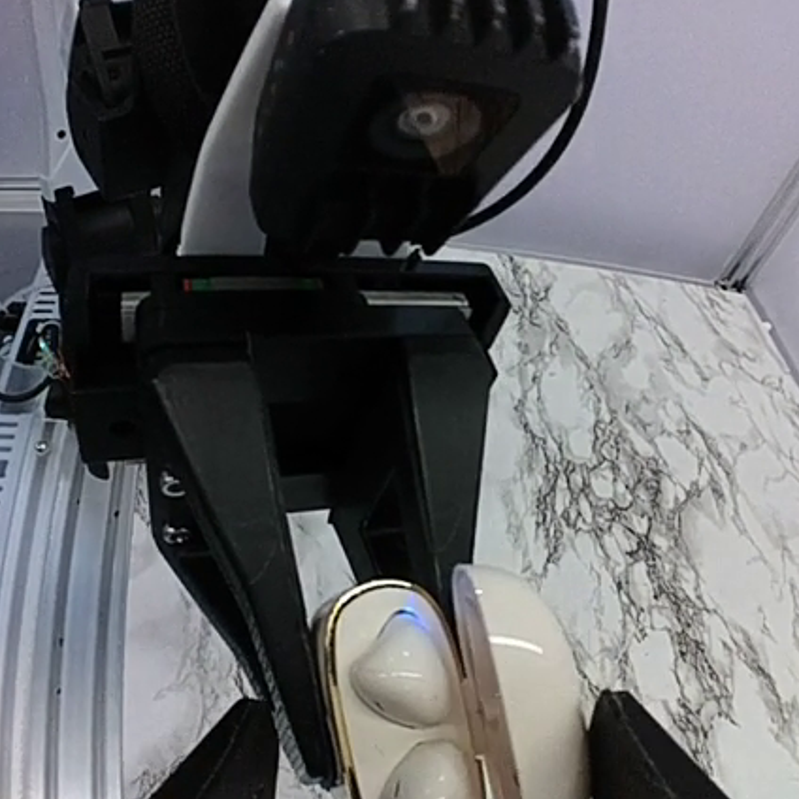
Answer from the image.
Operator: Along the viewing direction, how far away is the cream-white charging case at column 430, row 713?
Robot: 3.7 inches
